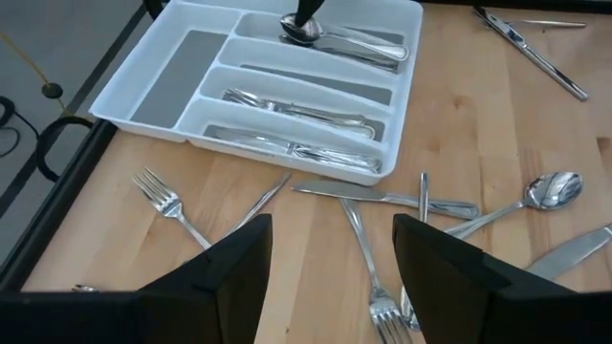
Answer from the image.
- how far r the fingers from the knife near (328, 187)
- 26.3 cm
- If the hand keeps moving straight where it points, how far until the fingertips are level with the spoon near (556, 187)?
- 21.5 cm
- Tell me the sideways offset of the silver fork near (163, 197) relative to the end effector.
- 18.9 cm left
- Which way is the spoon near (556, 187), left or right of the gripper jaws?
- right
- Tell me the along-axis distance from the gripper's tips to the silver fork near (163, 197).
- 24.9 cm
